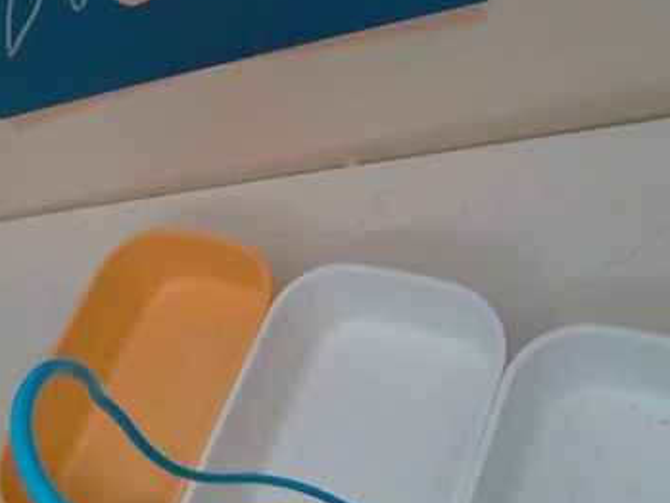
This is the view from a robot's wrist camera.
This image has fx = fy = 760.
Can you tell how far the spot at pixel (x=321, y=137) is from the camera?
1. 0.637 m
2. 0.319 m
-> 1
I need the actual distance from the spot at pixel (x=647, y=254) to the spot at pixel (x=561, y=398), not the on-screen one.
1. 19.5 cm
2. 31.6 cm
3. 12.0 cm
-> 3
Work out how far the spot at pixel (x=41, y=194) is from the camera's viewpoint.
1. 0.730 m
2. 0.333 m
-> 1
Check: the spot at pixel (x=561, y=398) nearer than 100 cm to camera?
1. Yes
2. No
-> 1
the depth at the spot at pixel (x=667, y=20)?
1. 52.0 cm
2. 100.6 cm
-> 1
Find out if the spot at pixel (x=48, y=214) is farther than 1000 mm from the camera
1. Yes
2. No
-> 2
